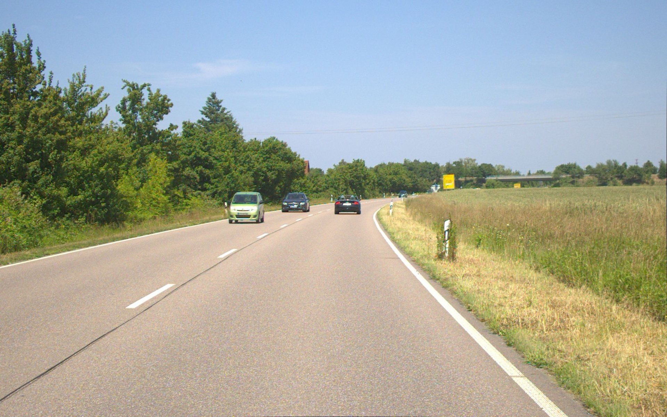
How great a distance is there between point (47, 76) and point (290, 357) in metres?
35.2

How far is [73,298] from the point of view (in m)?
16.8

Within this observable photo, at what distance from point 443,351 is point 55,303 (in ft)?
21.7

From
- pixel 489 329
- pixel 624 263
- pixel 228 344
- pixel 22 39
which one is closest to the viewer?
pixel 228 344

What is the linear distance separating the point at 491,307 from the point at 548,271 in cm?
794

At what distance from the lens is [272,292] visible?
58.9 feet

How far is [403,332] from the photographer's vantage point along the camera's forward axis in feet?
43.1

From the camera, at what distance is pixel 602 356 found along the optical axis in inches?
414

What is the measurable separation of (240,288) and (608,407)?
36.4 ft

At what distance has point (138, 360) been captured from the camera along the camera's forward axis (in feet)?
35.1

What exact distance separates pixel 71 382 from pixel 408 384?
2.68 metres

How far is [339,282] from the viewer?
19854 mm

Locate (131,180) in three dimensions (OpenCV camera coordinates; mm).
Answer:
(-10528, -1242, 62797)

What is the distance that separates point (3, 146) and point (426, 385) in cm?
3479

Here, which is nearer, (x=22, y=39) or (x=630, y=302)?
(x=630, y=302)

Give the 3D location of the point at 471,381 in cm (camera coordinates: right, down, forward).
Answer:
(115, 143, 972)

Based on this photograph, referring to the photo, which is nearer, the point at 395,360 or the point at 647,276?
the point at 395,360

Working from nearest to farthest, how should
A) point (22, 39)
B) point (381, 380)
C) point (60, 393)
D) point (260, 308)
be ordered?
point (60, 393)
point (381, 380)
point (260, 308)
point (22, 39)

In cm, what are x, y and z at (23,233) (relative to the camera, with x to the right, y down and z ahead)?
(-838, 80, 3236)

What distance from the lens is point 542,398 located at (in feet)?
29.2

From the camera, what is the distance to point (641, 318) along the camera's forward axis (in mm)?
14861

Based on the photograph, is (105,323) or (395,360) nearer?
(395,360)

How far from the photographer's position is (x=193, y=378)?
32.0ft
